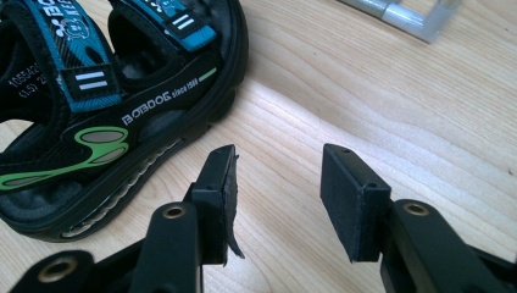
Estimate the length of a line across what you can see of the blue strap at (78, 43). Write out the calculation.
True size ≈ 2.0 cm
Endpoints: (52, 58), (97, 33)
Size in pixels = √((97 − 52)² + (58 − 33)²) = 51 px
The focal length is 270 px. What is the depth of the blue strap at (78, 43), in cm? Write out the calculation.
Distance = focal length × true size ÷ size in pixels = 270 × 2.0 ÷ 51 = 10.6 cm
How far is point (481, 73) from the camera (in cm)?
16.3
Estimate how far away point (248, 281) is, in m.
0.147
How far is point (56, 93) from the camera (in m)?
0.104
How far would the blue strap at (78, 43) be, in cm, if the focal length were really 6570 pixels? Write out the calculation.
Distance = focal length × true size ÷ size in pixels = 6570 × 2.0 ÷ 51 = 257.6 cm
